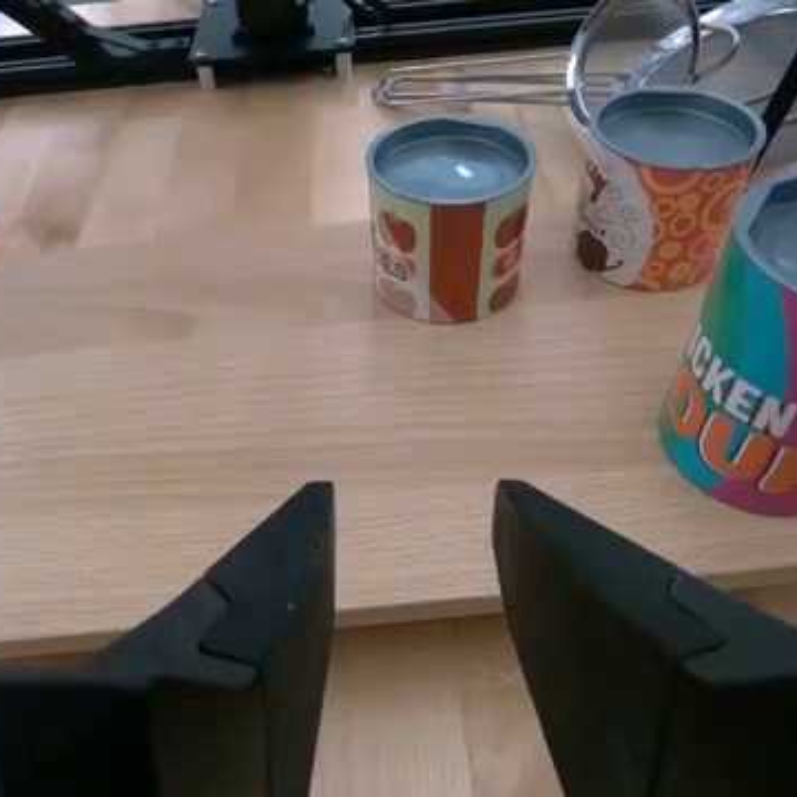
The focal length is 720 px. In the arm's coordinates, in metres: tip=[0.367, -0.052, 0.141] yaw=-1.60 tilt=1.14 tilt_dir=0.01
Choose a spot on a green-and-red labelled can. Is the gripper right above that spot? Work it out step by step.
Green-and-red labelled can: at (450, 162)
Going straight down, the gripper lands at: (429, 765)
Error right in the image ≈ 0.021 m
Error up in the image ≈ 0.207 m
Image right, in the arm's axes = (cos(yaw), sin(yaw)) = (cos(-1.60), sin(-1.60)) = (-0.029, -1.000)
Image up, in the arm's axes = (-sin(yaw), cos(yaw)) = (1.000, -0.029)
Move = error right × image right + error up × image up = 0.021 × (-0.029, -1.000) + 0.207 × (1.000, -0.029) = (0.206, -0.027) m
Goal = tip + move = (0.367, -0.052) + (0.206, -0.027) = (0.573, -0.079) m
Length of the move = √(0.206² + (-0.027)²) = 0.208 m
Lined up (within 0.02 m)? 0.208 ≥ 0.02, so no
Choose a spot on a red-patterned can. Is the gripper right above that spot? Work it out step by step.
Red-patterned can: at (671, 140)
Going straight down, the gripper lands at: (429, 765)
Error right in the image ≈ 0.111 m
Error up in the image ≈ 0.214 m
Image right, in the arm's axes = (cos(yaw), sin(yaw)) = (cos(-1.60), sin(-1.60)) = (-0.029, -1.000)
Image up, in the arm's axes = (-sin(yaw), cos(yaw)) = (1.000, -0.029)
Move = error right × image right + error up × image up = 0.111 × (-0.029, -1.000) + 0.214 × (1.000, -0.029) = (0.211, -0.117) m
Goal = tip + move = (0.367, -0.052) + (0.211, -0.117) = (0.578, -0.169) m
Length of the move = √(0.211² + (-0.117)²) = 0.241 m
Lined up (within 0.02 m)? 0.241 ≥ 0.02, so no
